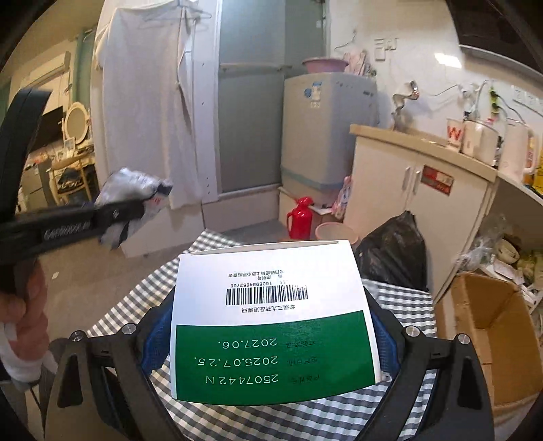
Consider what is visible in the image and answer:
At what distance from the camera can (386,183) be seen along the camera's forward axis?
2.797 feet

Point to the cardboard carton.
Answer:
[489, 325]

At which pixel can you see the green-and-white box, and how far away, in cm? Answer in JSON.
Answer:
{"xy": [271, 325], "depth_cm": 8.0}

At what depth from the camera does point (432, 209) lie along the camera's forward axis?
0.670 m

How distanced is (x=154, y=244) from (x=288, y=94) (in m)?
1.310

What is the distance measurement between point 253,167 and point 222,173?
215 millimetres

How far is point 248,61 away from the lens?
1020 mm

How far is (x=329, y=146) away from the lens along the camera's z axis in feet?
3.299

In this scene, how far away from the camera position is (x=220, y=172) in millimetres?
1314

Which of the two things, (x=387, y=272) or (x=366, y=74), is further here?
(x=366, y=74)

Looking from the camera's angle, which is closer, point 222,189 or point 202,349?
point 202,349

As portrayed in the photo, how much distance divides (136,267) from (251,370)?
54.23 inches

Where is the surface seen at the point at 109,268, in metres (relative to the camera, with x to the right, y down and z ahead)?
(-1.093, 0.276, 1.084)

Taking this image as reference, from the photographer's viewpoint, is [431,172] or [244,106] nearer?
[431,172]

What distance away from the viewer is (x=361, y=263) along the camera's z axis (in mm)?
853

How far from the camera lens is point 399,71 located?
33.49 inches

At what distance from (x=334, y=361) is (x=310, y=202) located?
3.598 feet

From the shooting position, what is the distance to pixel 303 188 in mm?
1264

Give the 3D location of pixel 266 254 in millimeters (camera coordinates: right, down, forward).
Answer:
(-3, 13, 103)
